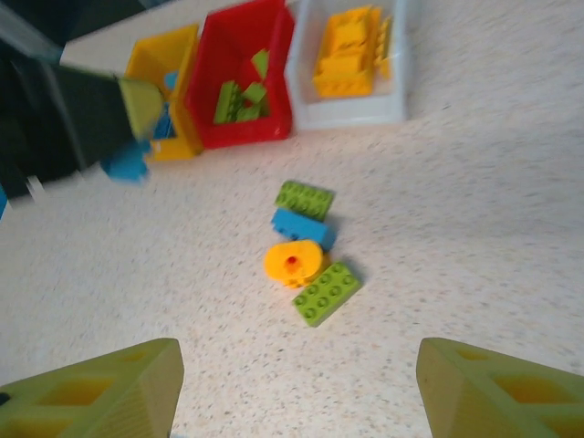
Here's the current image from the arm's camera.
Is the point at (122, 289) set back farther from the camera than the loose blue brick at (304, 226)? yes
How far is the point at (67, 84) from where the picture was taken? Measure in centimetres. It's about 18.2cm away.
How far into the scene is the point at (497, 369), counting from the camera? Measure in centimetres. Roughly 7.1cm from the viewpoint.
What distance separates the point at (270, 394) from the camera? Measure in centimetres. Maybe 35.2cm.
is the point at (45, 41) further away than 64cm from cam yes
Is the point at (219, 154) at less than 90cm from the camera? yes
